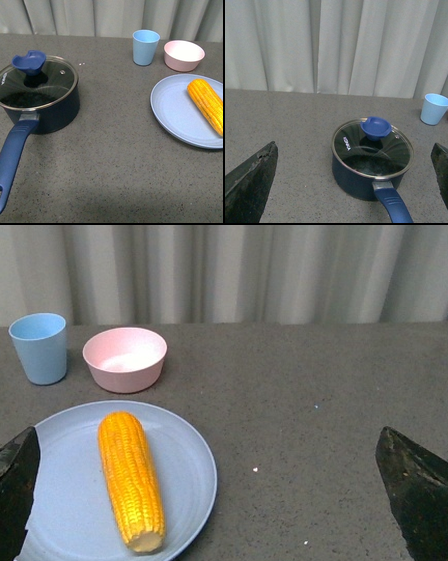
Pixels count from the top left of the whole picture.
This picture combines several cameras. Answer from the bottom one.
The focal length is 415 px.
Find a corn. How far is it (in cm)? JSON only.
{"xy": [131, 479], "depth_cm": 37.8}
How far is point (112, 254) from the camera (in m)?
0.693
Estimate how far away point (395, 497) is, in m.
0.092
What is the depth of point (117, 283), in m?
0.722
